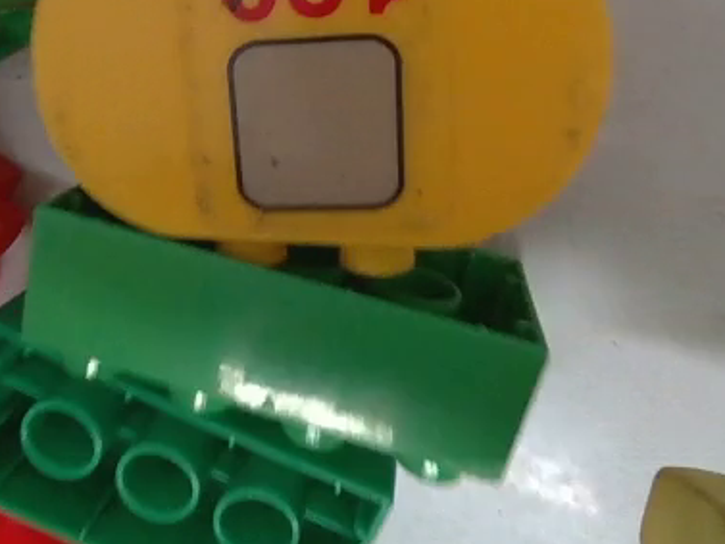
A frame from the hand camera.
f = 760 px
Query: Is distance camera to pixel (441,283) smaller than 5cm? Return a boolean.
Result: False
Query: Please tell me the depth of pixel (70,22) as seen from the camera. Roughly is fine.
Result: Approximately 8cm
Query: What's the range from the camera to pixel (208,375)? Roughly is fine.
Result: Approximately 9cm
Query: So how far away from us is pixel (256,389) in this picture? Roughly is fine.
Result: Approximately 9cm
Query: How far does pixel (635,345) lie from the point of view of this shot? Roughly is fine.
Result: Approximately 12cm
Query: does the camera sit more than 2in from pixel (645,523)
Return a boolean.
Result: True
